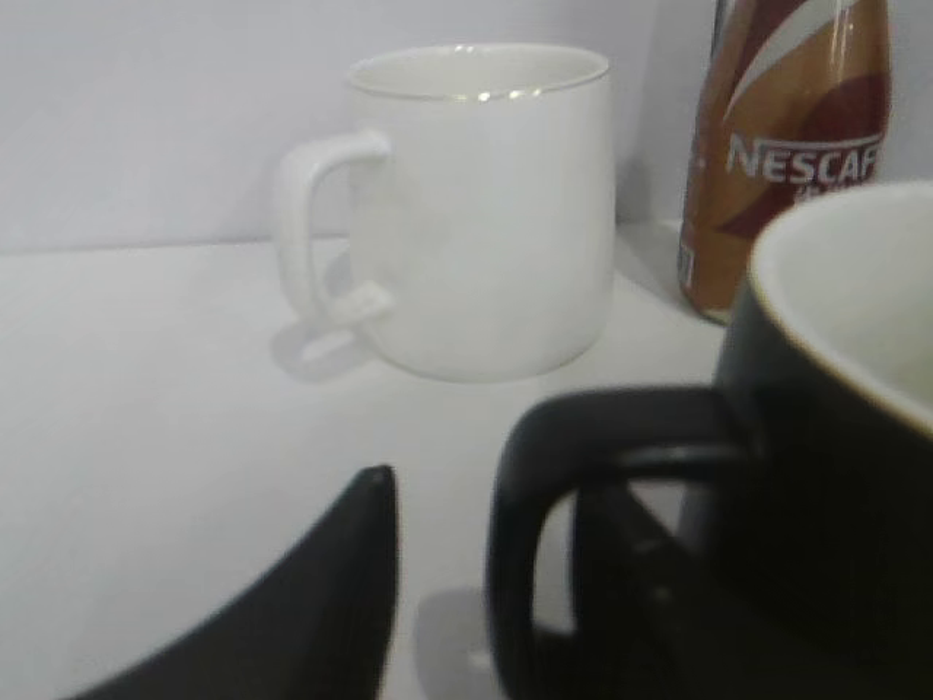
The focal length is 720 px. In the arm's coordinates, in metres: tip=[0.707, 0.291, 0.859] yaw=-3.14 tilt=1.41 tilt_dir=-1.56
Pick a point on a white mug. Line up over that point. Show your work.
White mug: pixel (474, 204)
Going straight down, the gripper lands at: (480, 664)
Error right in the picture ≈ -0.001 m
Error up in the picture ≈ 0.103 m
Picture right, in the arm's axes = (cos(yaw), sin(yaw)) = (cos(-3.14), sin(-3.14)) = (-1.000, -0.002)
Picture up, in the arm's axes = (-sin(yaw), cos(yaw)) = (0.002, -1.000)
Move = error right * picture right + error up * picture up = -0.001 * (-1.000, -0.002) + 0.103 * (0.002, -1.000) = (0.001, -0.103) m
New position = tip + move = (0.707, 0.291) + (0.001, -0.103) = (0.708, 0.188) m
Distance to move = sqrt(0.001^2 + (-0.103)^2) = 0.103 m
Lined up before moving (within 0.02 m)? 0.103 >= 0.02, so no
